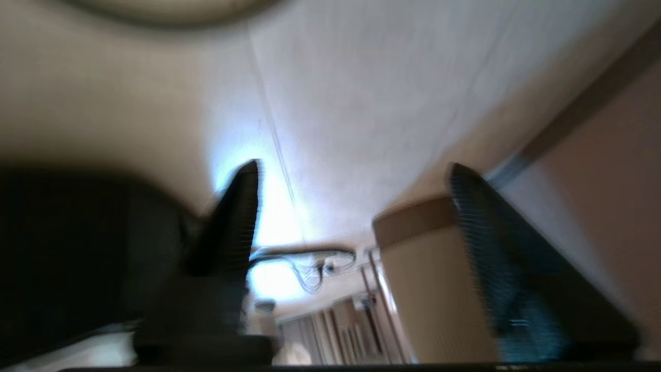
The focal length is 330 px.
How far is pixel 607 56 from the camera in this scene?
52.1cm

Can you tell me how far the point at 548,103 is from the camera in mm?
628

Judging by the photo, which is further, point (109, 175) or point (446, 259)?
point (446, 259)

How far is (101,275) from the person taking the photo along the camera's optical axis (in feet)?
1.169

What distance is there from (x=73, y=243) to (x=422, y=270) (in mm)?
779

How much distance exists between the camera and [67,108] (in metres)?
0.341

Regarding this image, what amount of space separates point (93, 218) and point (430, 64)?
18.78 inches

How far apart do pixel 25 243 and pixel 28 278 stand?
0.141ft

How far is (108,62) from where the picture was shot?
12.03 inches

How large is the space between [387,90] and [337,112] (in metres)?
0.079

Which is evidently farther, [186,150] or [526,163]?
[526,163]

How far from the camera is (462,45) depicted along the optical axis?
43.3 cm

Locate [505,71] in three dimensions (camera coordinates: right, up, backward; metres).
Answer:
(0.275, 0.185, -0.513)

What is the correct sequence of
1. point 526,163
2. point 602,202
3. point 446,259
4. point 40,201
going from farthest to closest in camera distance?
point 446,259, point 526,163, point 602,202, point 40,201

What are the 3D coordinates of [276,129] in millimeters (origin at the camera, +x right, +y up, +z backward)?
(-81, 85, -478)

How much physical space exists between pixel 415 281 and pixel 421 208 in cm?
20.3

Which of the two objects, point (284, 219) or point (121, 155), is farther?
point (284, 219)

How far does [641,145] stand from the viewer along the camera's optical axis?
0.514m

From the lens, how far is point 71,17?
0.260 meters

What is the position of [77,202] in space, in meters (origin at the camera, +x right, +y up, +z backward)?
(-0.309, -0.018, -0.390)

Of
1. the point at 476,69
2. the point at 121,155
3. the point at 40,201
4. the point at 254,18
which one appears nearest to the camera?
the point at 254,18

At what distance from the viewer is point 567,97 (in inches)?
23.83

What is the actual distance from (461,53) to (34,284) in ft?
1.843
